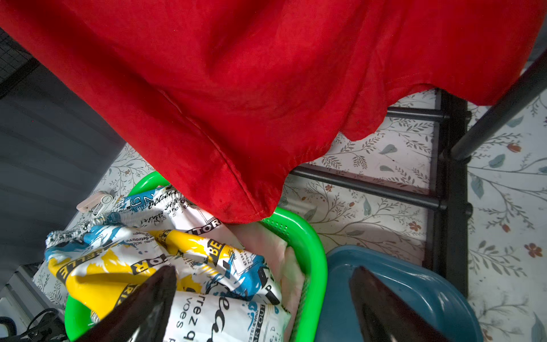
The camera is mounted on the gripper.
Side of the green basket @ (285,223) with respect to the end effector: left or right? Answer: Right.
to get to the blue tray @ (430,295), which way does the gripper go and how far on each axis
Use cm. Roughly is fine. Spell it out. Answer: Twenty-one centimetres to the right, sixteen centimetres down, nine centimetres forward.
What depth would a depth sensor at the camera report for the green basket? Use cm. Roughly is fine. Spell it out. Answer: Twenty-seven centimetres.
